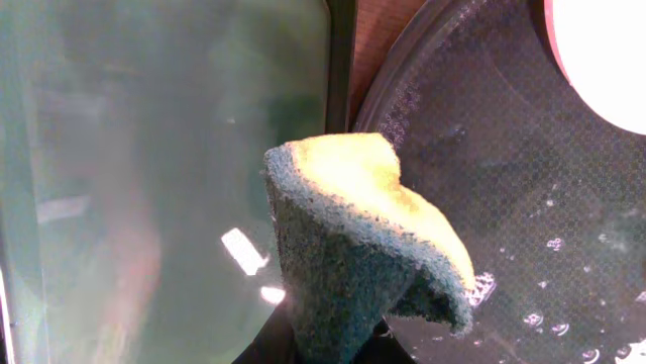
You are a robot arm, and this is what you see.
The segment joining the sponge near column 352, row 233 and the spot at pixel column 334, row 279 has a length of 10 millimeters.
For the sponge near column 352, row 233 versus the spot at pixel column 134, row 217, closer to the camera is the sponge near column 352, row 233.
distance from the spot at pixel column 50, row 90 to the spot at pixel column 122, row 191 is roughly 58 millimeters
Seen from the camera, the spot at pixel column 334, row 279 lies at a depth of 61 millimeters.
